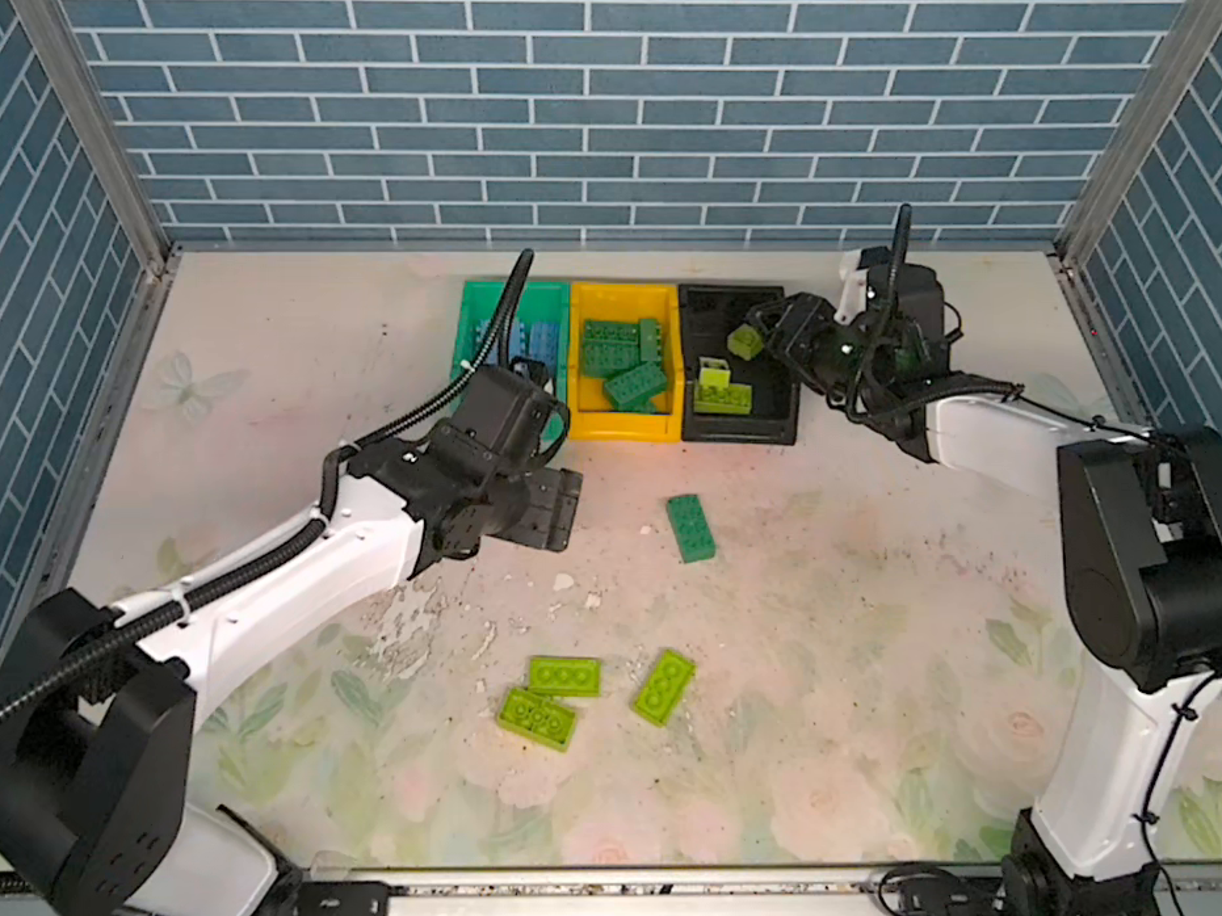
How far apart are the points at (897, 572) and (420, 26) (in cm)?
74.7
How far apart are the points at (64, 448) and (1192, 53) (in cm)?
130.5
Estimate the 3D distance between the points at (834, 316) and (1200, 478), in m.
0.39
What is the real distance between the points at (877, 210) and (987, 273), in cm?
16.3
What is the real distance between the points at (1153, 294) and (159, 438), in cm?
114.0
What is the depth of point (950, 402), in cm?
71.9
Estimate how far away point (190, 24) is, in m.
1.02
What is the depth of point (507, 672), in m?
0.89
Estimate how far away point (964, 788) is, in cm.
82.9
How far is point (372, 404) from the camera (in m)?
1.08
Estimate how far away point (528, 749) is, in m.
0.85
